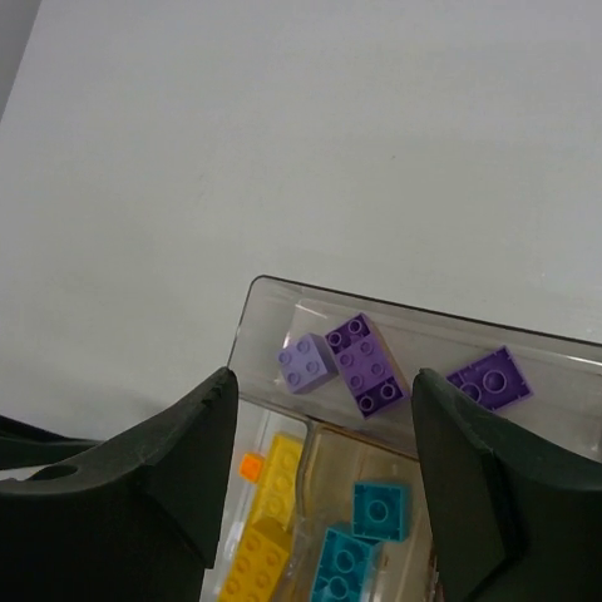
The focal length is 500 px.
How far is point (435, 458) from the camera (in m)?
0.116
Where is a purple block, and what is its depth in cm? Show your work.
Pixel: (306, 363)
Opposite edges: (283, 373), (330, 354)
Apparent size = √((330 − 283)² + (373 − 354)²) = 51 px
Actual size ≈ 3.6 cm
Distance from the camera = focal length × actual size ÷ apparent size = 500 × 3.6 ÷ 51 = 35.3 cm
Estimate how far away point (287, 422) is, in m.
0.357
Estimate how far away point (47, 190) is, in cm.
53.5
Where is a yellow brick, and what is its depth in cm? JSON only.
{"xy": [265, 548], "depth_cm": 30.8}
